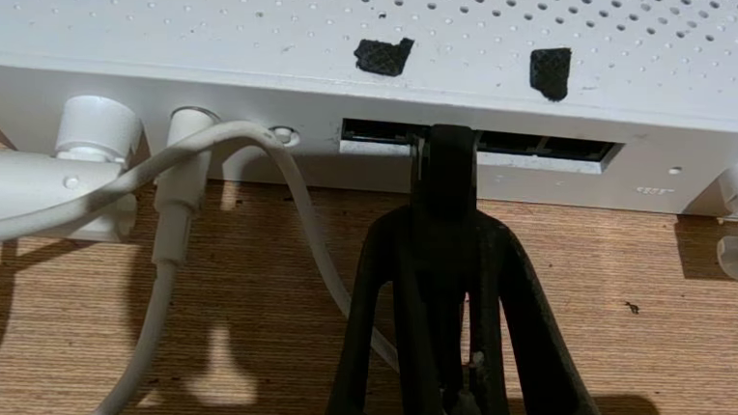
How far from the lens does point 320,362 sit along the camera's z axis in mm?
123

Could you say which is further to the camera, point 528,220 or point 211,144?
point 528,220

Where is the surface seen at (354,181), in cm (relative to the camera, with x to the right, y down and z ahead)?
(-0.3, -0.5, 13.7)

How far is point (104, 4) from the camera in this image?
0.11 meters

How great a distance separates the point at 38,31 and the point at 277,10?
1.60 inches

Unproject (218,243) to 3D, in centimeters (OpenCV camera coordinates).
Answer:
(-3.1, 0.8, 13.3)

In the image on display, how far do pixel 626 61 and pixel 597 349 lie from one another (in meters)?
0.06

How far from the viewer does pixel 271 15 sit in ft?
0.38

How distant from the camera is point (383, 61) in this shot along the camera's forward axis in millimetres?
113

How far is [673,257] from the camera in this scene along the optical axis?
5.60 inches

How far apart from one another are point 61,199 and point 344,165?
0.05 metres

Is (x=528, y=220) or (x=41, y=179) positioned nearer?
(x=41, y=179)

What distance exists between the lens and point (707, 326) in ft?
0.44

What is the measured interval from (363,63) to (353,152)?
21 mm

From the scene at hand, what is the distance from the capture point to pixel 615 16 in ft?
0.41

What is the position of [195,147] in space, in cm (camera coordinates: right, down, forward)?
(-3.0, -1.0, 11.1)

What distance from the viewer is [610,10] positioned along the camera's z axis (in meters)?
0.12

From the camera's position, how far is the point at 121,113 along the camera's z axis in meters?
0.12

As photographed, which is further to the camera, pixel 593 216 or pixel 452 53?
pixel 593 216

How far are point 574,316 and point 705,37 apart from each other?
6.2cm
